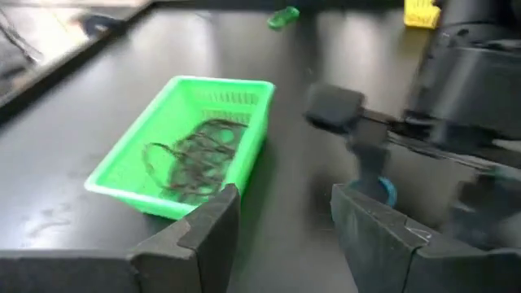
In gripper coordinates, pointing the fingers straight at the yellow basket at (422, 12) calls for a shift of 23.4 cm to the right and 11.6 cm up.
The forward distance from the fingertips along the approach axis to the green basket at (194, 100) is 20.7 cm.
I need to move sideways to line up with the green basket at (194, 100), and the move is 9.0 cm to the left.
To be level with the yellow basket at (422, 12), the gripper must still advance 35.4 cm.
